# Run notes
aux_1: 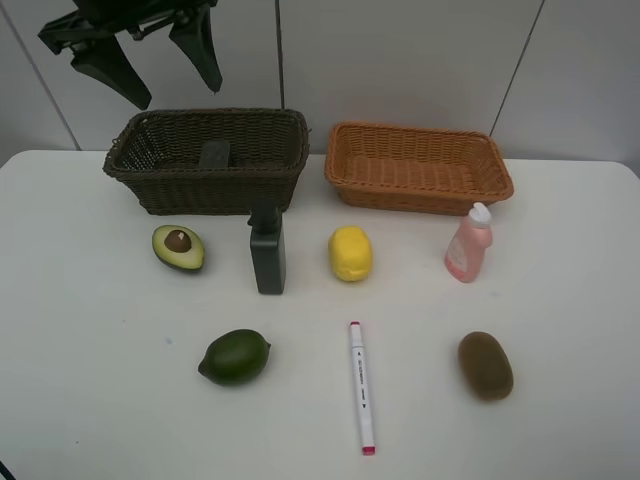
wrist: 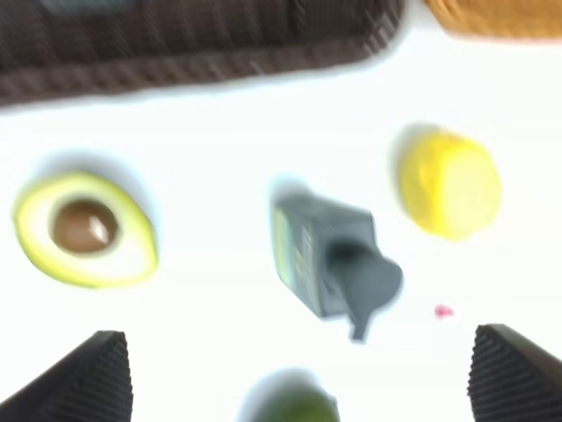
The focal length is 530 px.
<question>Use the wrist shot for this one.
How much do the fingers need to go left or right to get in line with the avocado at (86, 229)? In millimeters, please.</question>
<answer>About 115 millimetres to the left, I think.</answer>
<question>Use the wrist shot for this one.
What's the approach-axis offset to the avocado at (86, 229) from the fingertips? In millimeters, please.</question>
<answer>About 173 millimetres along the axis.</answer>
